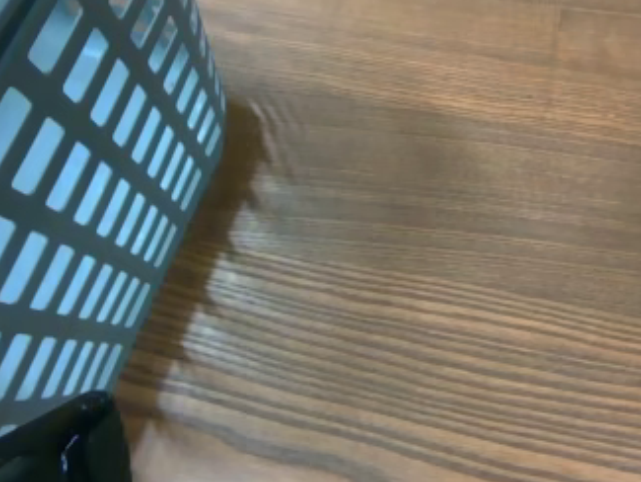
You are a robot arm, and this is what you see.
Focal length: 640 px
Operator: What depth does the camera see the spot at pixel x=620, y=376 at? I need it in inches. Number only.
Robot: 15.3
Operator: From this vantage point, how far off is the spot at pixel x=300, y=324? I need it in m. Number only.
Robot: 0.427
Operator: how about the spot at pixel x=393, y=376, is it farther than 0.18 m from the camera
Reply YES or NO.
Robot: YES
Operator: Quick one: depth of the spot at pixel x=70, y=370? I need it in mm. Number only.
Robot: 326
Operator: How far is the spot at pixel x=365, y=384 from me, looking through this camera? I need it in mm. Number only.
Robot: 413
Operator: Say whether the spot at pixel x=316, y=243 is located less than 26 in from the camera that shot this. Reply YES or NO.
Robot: YES
